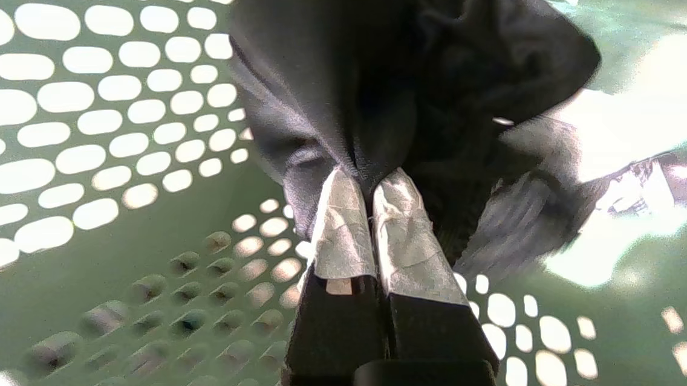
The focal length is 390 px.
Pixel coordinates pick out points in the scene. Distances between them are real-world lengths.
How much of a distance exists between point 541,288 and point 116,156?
0.301 metres

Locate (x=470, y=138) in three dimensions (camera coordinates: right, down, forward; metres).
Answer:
(0.079, -0.035, 0.247)

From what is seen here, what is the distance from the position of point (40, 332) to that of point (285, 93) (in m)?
0.193

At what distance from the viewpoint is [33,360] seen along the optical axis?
0.210 m

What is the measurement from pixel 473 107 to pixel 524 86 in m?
0.031

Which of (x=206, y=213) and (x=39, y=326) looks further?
(x=206, y=213)

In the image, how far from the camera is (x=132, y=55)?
0.233 m

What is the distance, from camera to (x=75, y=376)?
0.697 ft

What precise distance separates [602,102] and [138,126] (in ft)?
0.949

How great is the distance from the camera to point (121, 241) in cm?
26.5

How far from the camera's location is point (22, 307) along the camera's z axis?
0.217 meters

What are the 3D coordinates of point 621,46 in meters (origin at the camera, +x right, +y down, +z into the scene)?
(0.153, -0.081, 0.219)

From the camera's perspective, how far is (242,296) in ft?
0.907

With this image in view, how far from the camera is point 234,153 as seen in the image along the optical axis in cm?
32.6

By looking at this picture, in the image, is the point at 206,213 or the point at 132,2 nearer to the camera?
the point at 132,2

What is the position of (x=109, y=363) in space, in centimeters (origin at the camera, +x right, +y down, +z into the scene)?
(-13.7, 9.9, 22.7)

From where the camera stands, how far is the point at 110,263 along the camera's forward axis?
0.849 ft

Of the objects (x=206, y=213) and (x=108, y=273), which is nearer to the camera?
(x=108, y=273)

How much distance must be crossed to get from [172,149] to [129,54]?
71 mm

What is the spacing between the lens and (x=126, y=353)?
0.233 m

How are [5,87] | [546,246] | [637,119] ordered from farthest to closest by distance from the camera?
[546,246] → [637,119] → [5,87]

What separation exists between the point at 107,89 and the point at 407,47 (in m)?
0.178

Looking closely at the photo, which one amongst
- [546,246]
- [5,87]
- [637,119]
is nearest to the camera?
[5,87]
